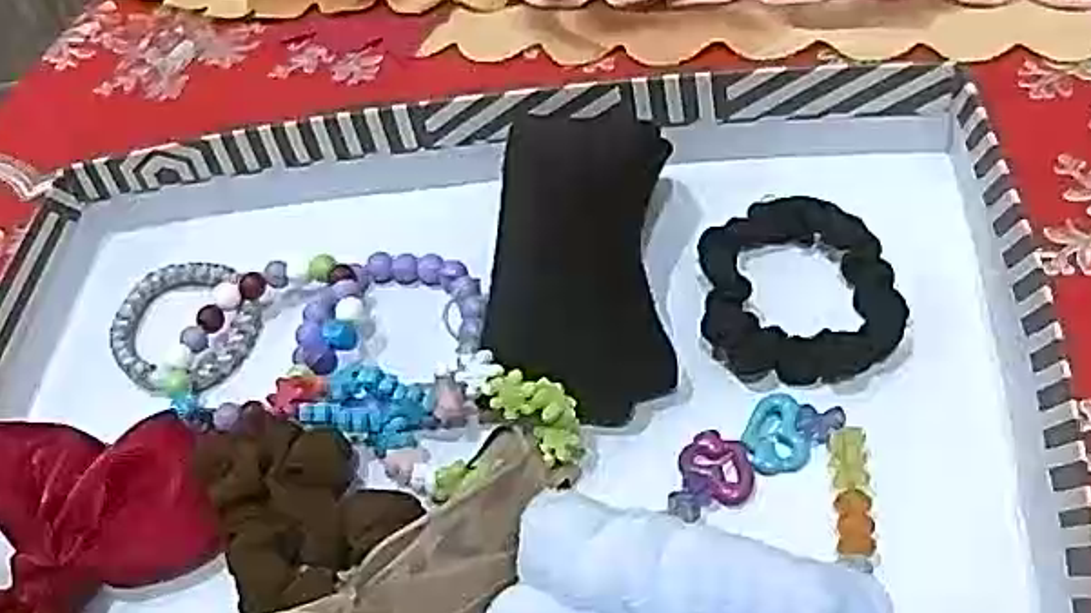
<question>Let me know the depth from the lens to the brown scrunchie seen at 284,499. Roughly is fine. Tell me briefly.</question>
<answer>About 285 millimeters from the camera.</answer>
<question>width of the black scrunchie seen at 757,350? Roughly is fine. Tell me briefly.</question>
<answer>The black scrunchie seen at 757,350: about 54 millimeters.</answer>
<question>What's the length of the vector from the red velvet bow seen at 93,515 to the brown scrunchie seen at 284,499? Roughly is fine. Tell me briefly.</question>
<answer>Around 64 millimeters.</answer>
